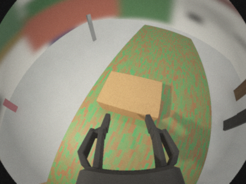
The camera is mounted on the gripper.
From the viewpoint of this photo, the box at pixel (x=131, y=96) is 25 centimetres away.
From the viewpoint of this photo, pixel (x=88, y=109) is 30 centimetres away.
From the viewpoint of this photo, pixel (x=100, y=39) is 215 centimetres away.
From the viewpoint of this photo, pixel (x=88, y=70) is 150 centimetres away.
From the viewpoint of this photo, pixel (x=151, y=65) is 40 centimetres away.
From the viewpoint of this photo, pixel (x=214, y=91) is 111 centimetres away.
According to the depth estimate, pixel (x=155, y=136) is 11 centimetres from the camera.
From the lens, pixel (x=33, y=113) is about 108 centimetres away.
